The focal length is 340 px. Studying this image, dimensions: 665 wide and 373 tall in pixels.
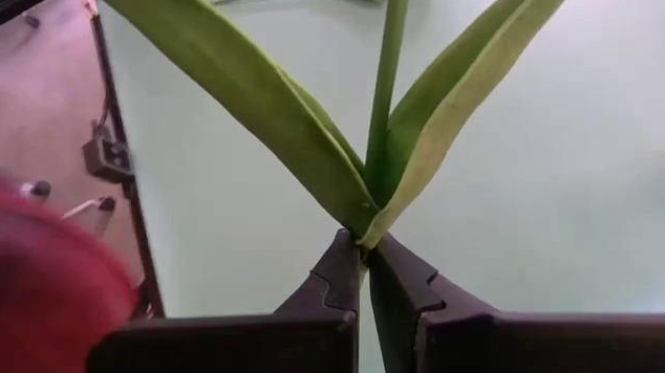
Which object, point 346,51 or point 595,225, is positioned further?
point 346,51

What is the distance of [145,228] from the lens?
16.52 inches

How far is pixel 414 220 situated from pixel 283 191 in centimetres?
15.0

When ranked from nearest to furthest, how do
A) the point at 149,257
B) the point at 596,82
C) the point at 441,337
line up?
the point at 441,337
the point at 596,82
the point at 149,257

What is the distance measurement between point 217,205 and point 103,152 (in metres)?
0.156

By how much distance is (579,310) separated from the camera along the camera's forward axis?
28.6 centimetres

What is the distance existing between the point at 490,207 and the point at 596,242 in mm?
94

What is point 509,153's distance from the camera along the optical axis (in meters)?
0.346

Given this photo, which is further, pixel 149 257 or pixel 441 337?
pixel 149 257

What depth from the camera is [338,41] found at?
0.441 metres

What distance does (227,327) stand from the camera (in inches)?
1.37

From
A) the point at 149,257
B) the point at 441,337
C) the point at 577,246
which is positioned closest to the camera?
the point at 441,337

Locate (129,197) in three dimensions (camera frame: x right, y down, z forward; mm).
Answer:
(-261, 14, 440)

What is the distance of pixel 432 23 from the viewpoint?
1.369ft

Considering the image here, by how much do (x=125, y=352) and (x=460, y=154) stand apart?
362mm

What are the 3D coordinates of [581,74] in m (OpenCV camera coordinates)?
(0.266, -0.119, 0.354)

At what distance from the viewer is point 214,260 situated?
0.384 m

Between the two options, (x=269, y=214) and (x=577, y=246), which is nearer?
(x=577, y=246)

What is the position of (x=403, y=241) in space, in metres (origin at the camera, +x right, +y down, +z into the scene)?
(0.072, 0.056, 0.343)

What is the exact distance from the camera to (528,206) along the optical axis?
0.325m

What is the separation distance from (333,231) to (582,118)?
281 millimetres

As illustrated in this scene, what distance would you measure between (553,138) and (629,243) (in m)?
0.116

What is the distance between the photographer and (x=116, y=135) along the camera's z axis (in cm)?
47.6
